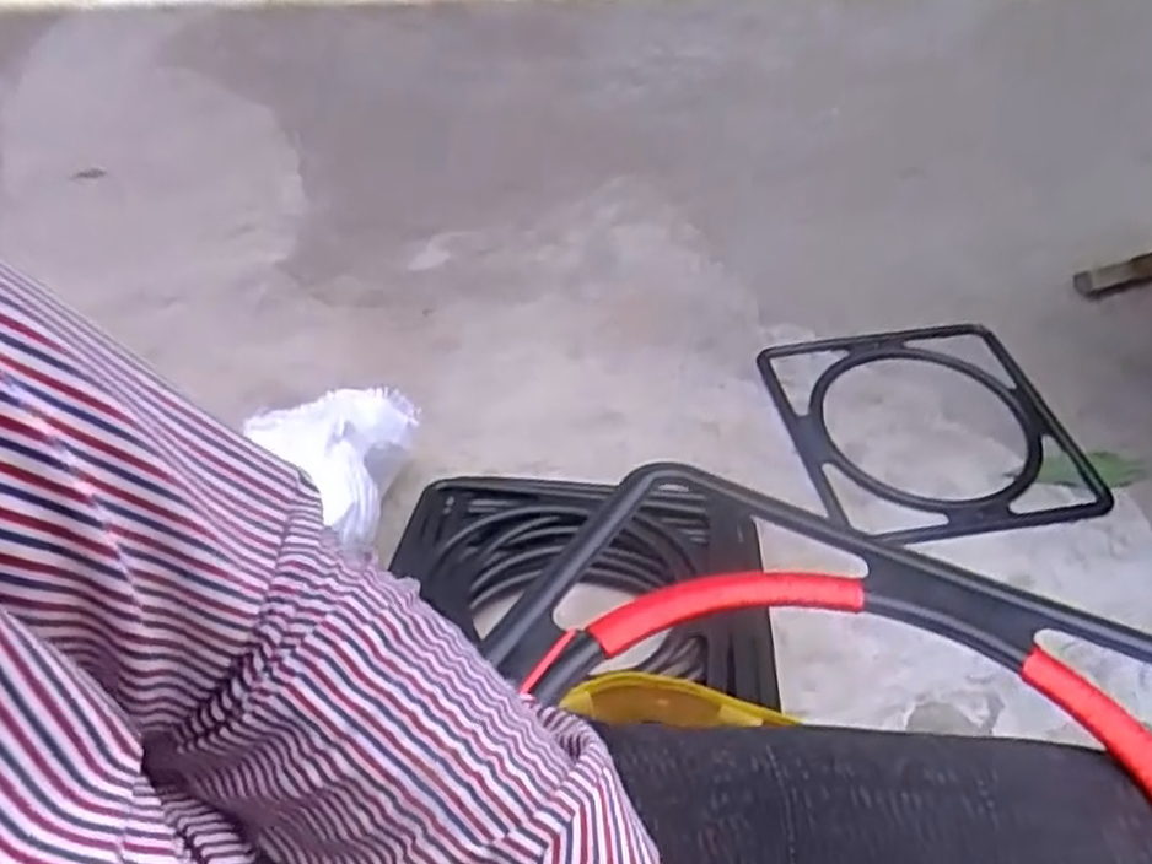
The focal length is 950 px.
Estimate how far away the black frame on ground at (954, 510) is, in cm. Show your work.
Opposite edges: (758, 357), (1112, 506)
True size ≈ 45.9 cm
Size in pixels = √((1112 - 758)² + (506 - 357)²) = 384 px
Depth = focal length · true size / size in pixels = 950 · 45.9 / 384 = 113.6 cm
